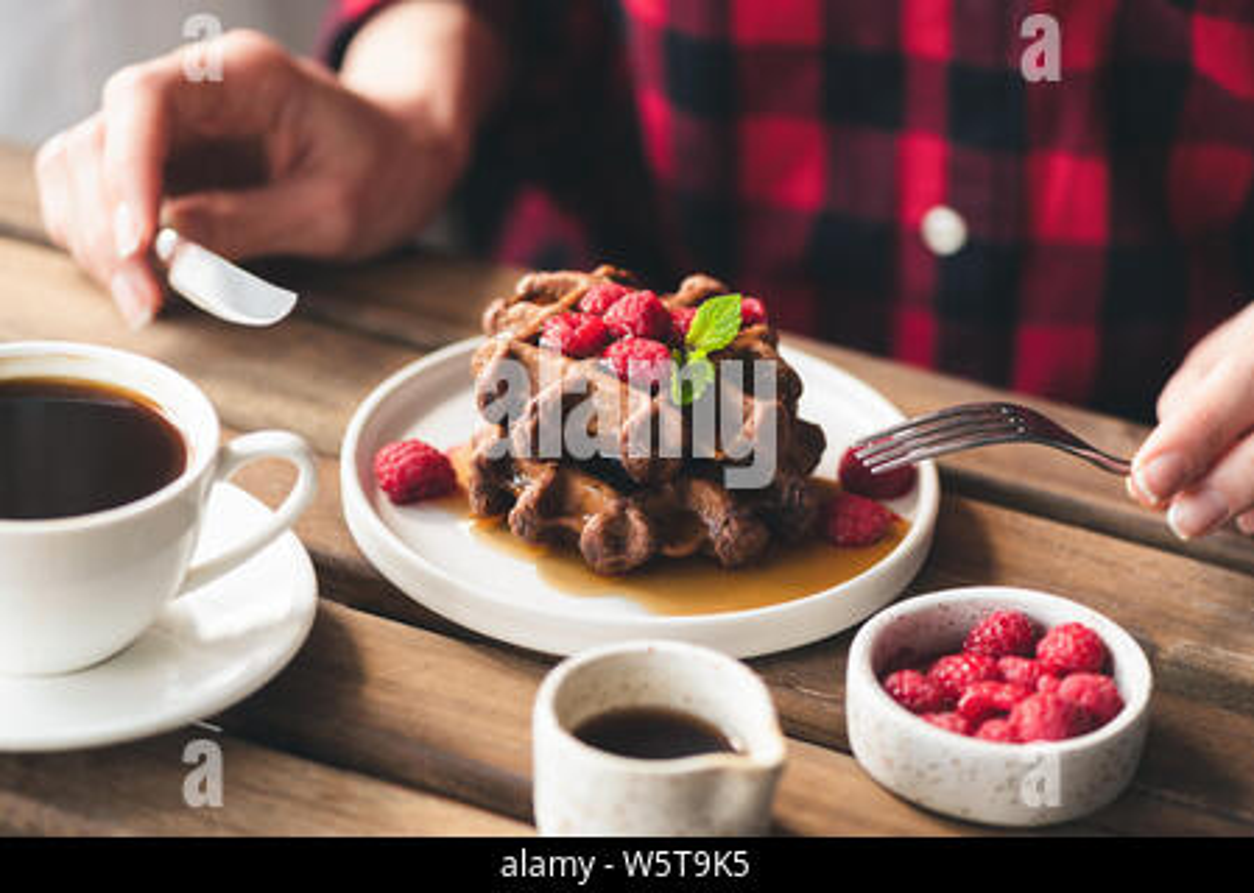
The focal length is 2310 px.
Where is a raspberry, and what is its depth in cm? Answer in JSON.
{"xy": [414, 473], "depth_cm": 72.6}
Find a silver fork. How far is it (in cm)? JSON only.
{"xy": [973, 436], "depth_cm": 73.3}
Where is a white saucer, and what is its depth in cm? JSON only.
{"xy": [599, 618], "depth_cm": 66.7}
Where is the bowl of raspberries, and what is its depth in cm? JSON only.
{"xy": [998, 704], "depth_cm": 62.8}
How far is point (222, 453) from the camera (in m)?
0.639
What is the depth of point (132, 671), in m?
0.633
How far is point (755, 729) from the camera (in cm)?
59.9
